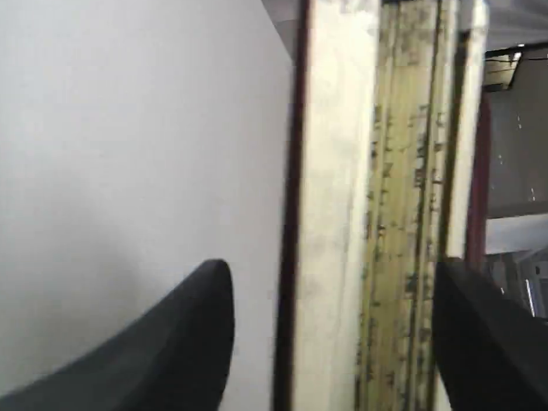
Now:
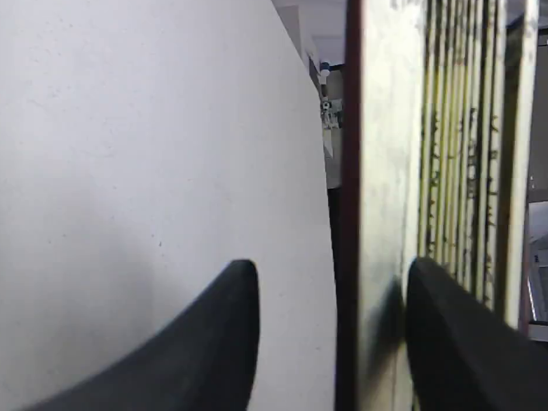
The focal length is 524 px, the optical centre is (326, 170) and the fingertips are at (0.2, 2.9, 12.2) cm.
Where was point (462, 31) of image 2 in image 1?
[416, 36]
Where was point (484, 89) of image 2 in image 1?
[433, 88]
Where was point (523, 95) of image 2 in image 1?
[466, 92]
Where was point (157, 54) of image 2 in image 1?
[151, 59]
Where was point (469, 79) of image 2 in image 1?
[421, 79]
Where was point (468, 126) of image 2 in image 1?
[418, 121]
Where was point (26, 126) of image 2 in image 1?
[22, 126]
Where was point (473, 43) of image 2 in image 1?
[425, 47]
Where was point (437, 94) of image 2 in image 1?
[392, 93]
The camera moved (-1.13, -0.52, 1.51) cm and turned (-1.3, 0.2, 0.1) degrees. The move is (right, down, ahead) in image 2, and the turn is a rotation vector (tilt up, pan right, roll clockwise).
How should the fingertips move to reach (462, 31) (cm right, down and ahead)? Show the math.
Match in image 1: (416, 36)
Lens distortion: small
Corrected for the turn = (416, 36) rotated by (1.3, -0.2, -0.1) degrees = (414, 23)
Disparity in x = 414 - 462 = -48 px
Pixels from centre = 414 - 326 = 88 px
Depth = (focal length * move right - pixels from centre * move ahead) / disparity = (524 * (-1.13) - 88 * 1.51) / (-48) = (-592.12 - 132.88) / (-48) = -725 / (-48) = 15.1 cm
Right of the camera = (x - centre x) * depth / focal length = (462 - 326) * 15.1 / 524 = 3.9 cm
Down from the camera = (y - centre y) * depth / focal length = (31 - 170) * 15.1 / 524 = -4.0 cm
Offset = (right, down, depth) - fingertips = (3.9, -4.0, 15.1) - (0.2, 2.9, 12.2) = (3.7, -6.9, 2.9) cm
Between the fingers? no
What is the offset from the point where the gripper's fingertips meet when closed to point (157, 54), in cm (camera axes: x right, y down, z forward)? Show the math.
Match in image 1: (151, 59)
Lens distortion: small
Corrected for the turn = (151, 59) rotated by (1.3, -0.2, -0.1) degrees = (148, 47)
Disparity in x = 148 - 157 = -9 px, too small to triangulate
Depth ≈ 27.7 cm
Right of the camera = (x - centre x) * depth / focal length = (157 - 326) * 27.7 / 524 = -8.9 cm
Down from the camera = (y - centre y) * depth / focal length = (54 - 170) * 27.7 / 524 = -6.1 cm
Offset = (right, down, depth) - fingertips = (-8.9, -6.1, 27.7) - (0.2, 2.9, 12.2) = (-9.1, -9.0, 15.5) cm
Between the fingers? no
